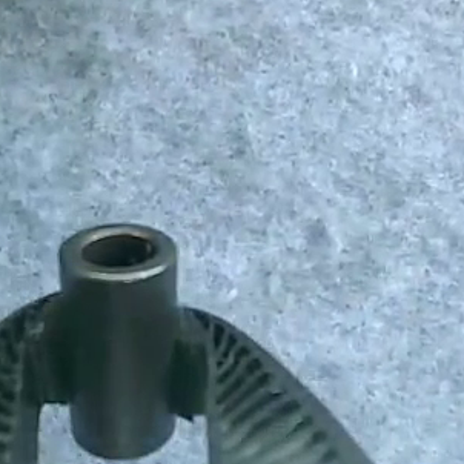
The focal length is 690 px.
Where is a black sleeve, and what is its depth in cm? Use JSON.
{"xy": [119, 283], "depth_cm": 10.2}
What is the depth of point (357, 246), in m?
0.162
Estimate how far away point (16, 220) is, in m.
0.166
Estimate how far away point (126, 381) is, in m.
0.109
